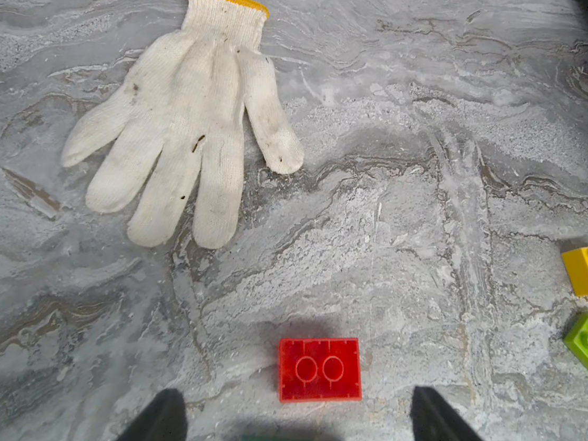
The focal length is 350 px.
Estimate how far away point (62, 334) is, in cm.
21.1
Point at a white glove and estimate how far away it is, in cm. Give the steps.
Position in the image: (201, 76)
Opposite edges: (128, 225), (258, 52)
Apparent size = sqrt((258 - 128)^2 + (225 - 52)^2) = 216 px
Actual size ≈ 15.6 cm
Distance = focal length * actual size / apparent size = 350 * 15.6 / 216 = 25.3 cm
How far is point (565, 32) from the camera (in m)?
0.371
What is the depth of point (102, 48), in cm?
28.3
